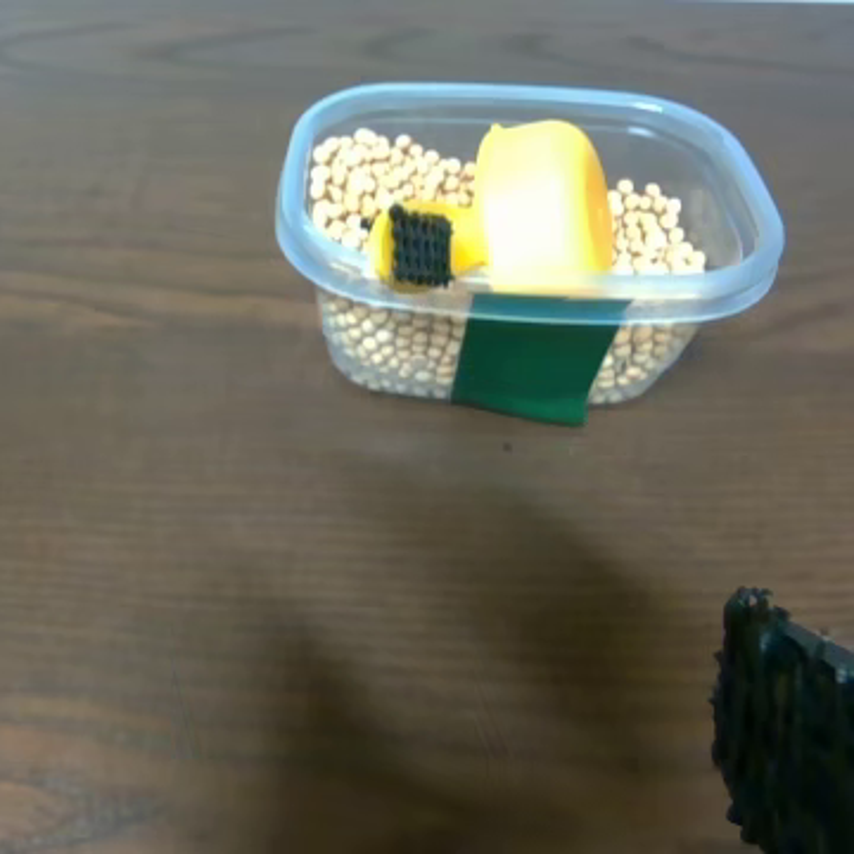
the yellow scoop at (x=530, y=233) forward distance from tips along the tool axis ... 0.160 meters
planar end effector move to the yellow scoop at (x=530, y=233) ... right 0.063 meters, then up 0.028 meters
